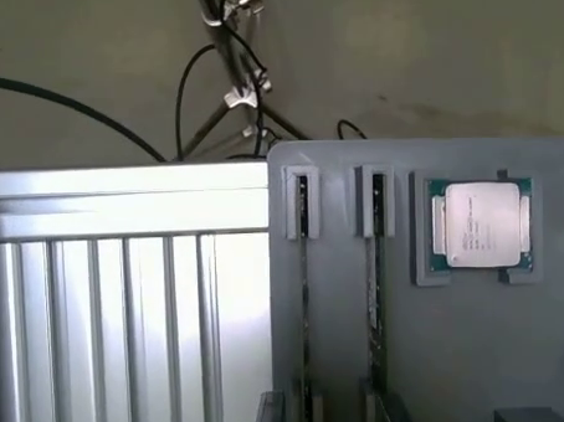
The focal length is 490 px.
- Relative to point (247, 174), how far back does point (131, 56) sit?
A: 85.9 cm
B: 43.7 cm
C: 331.9 cm
D: 168.8 cm
- A
- Find the real distance, not the image one, between point (215, 66) and point (516, 62).
A: 131.3 cm
B: 69.6 cm
- B
- What's the camera depth reading for point (296, 29)?
A: 112.3 cm
B: 188.2 cm
- A
- Which is further into the scene, point (286, 174) or point (385, 135)?
A: point (286, 174)
B: point (385, 135)
- B
- is point (215, 66) closer than 45 cm to the camera
A: Yes
B: No
- B
- How far away does point (516, 62) sit from the point where this was shot?
A: 61.9 cm
B: 112.8 cm
- B
- Give the 3D distance separating point (286, 174) and point (247, 174).
A: 5.4 cm
B: 8.8 cm
C: 3.2 cm
- C
- Estimate, in the real 3D scene, the distance from point (131, 56) to point (385, 135).
A: 96.9 cm
B: 248.3 cm
C: 60.5 cm
D: 155.1 cm
- C
